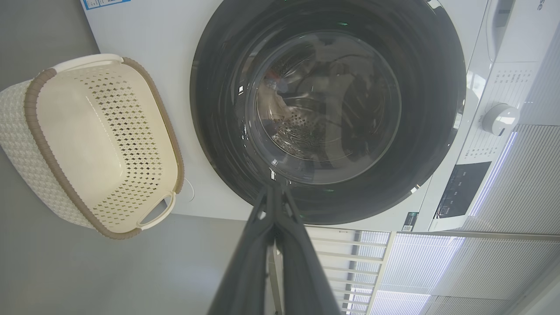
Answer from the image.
Query: need width of the knob
Answer in cm. Use a full sentence.
Result: The physical width of the knob comes out to 4.6 cm.
Query: Could you figure out which of the basket and the knob is farther away? Use a full sentence.
Result: Of the two, the basket and the knob, the farther is the basket.
